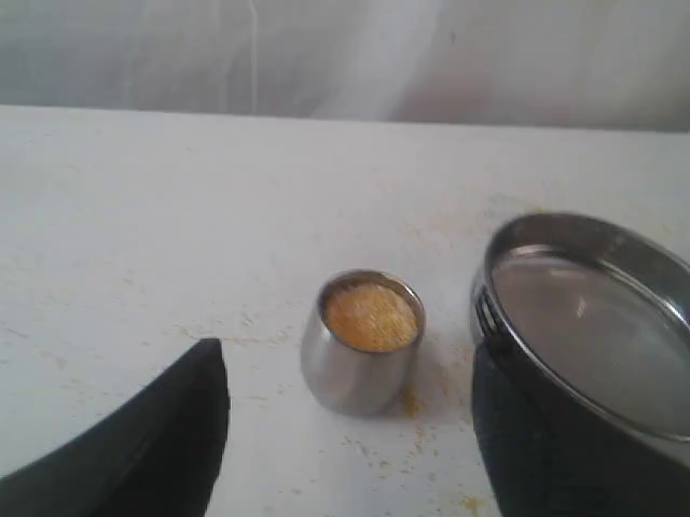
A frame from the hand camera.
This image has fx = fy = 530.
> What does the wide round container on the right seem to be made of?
It seems to be made of shiny, silver-coloured metal.
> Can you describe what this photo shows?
A small silver cup filled with something orange and crumbly stands between two dark gripper fingers. To its right is a wide, round, silver pan-like container, partly cut off by the edge of the photo. Orange crumbs are scattered around them, and there is a pale, blurry backdrop behind.
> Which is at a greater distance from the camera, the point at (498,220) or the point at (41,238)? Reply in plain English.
The point at (498,220), I'd say.
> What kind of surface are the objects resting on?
A white, flat tabletop
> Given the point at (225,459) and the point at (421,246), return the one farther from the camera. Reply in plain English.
The point at (421,246) is more distant.
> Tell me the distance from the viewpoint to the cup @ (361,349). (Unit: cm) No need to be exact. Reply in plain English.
Close to 29 centimetres.
